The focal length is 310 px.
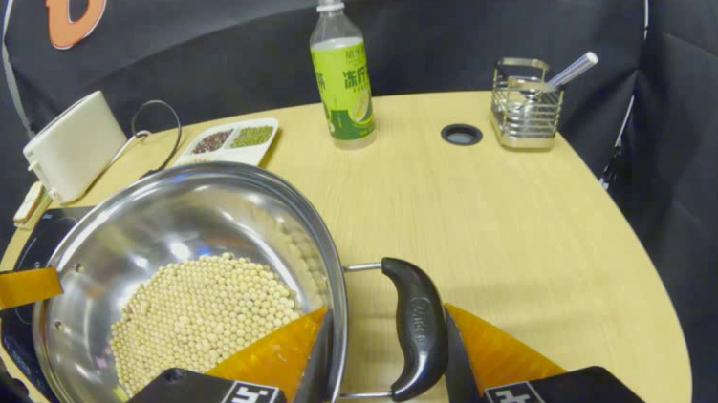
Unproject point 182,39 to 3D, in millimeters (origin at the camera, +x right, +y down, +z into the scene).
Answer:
(-398, -395, 495)

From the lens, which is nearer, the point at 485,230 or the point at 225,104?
the point at 485,230

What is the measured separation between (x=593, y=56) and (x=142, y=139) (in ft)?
2.613

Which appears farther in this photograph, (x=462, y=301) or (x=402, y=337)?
(x=462, y=301)

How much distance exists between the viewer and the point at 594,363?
13.8cm

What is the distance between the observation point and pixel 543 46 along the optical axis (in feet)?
1.623

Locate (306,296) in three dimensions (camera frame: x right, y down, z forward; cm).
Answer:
(-3.6, 7.3, 19.6)

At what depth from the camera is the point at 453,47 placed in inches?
20.76

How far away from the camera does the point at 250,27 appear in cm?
49.7

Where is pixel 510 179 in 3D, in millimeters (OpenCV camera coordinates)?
(163, -27, 301)

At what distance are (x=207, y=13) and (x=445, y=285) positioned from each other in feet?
2.258

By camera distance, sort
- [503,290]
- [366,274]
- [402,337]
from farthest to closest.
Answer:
[366,274]
[503,290]
[402,337]

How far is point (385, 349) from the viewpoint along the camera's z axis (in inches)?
7.47

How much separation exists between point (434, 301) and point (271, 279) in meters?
0.134

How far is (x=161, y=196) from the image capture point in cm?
22.6

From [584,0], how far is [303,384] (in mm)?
812

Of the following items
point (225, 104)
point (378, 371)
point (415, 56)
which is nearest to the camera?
point (378, 371)

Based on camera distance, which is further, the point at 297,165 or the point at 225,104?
the point at 225,104

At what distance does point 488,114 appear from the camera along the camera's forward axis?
414mm

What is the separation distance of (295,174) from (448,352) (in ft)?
1.002

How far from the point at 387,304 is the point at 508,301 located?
0.303 feet

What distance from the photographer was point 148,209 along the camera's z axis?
22.6cm

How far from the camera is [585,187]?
269mm
